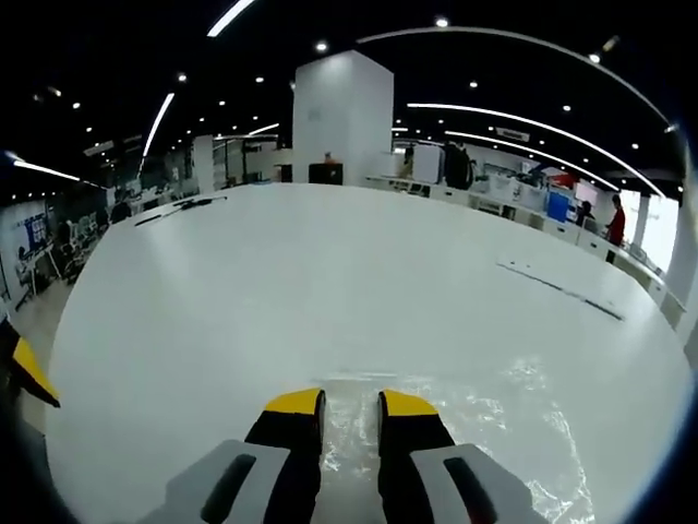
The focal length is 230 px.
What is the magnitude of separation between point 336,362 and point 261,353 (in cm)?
5.7

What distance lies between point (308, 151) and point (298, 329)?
9.064ft

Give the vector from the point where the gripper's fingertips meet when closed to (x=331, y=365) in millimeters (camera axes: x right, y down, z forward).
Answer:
(-25, 6, 26)

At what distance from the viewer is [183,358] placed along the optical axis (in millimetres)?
140

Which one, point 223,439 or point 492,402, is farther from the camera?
point 492,402

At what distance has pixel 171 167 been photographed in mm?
3608

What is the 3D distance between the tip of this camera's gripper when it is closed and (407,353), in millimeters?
50

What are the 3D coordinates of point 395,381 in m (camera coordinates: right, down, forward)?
(0.030, 0.069, 0.141)

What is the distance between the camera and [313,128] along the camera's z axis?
2281mm

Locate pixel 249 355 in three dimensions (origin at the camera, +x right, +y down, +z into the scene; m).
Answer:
(-0.076, 0.058, 0.154)

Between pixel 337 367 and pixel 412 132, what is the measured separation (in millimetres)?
5957

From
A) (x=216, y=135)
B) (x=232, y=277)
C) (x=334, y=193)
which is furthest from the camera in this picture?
(x=216, y=135)

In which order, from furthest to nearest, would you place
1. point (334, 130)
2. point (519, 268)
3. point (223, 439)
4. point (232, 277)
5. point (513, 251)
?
point (334, 130)
point (513, 251)
point (519, 268)
point (232, 277)
point (223, 439)

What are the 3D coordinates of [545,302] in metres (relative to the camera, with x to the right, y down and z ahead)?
(0.265, 0.034, 0.227)

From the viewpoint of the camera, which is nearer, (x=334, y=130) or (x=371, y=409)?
(x=371, y=409)

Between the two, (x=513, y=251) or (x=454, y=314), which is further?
(x=513, y=251)

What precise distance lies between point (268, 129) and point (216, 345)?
596.6 cm

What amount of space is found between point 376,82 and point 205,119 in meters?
4.177

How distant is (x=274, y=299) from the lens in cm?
22.1

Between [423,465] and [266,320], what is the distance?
0.576ft

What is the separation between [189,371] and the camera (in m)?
0.130

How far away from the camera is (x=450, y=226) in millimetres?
522

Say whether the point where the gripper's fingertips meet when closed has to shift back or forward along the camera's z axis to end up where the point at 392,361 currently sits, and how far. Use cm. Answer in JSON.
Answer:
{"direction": "forward", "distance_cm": 3.0}

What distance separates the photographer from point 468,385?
0.134 meters

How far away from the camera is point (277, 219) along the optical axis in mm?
499

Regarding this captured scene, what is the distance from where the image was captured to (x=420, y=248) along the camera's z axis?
0.367 m

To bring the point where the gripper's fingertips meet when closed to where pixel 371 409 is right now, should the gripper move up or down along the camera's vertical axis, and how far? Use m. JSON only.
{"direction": "down", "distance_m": 0.024}
